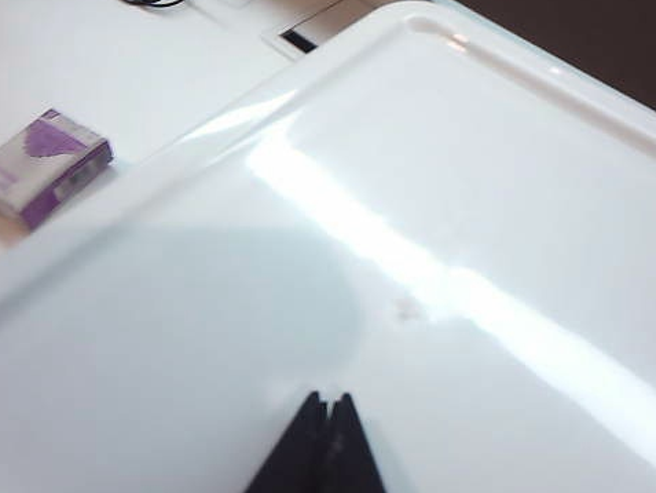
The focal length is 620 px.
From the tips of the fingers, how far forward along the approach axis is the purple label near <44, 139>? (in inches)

11.8 inches

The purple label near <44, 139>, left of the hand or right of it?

left

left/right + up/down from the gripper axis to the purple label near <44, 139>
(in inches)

left 8.9 inches; down 4.5 inches

